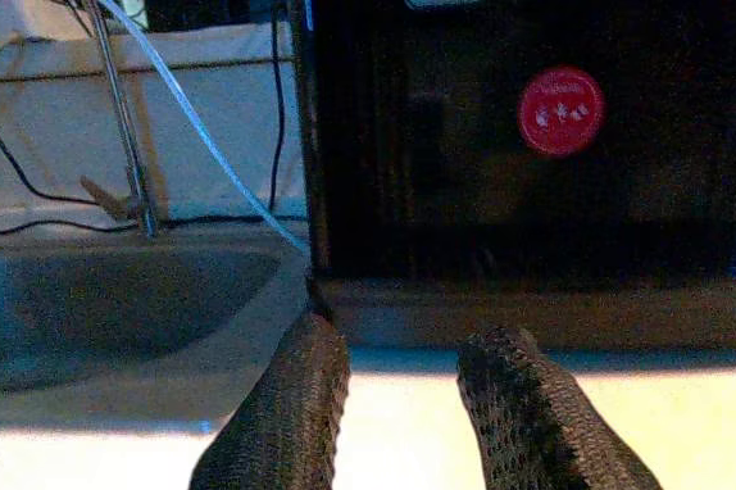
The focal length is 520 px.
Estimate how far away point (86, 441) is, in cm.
22.0
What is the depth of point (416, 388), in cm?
24.6
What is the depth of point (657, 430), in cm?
20.9
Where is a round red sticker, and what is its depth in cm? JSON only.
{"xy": [560, 110], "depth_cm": 29.9}
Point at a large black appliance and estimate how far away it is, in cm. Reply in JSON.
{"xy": [540, 141], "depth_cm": 30.7}
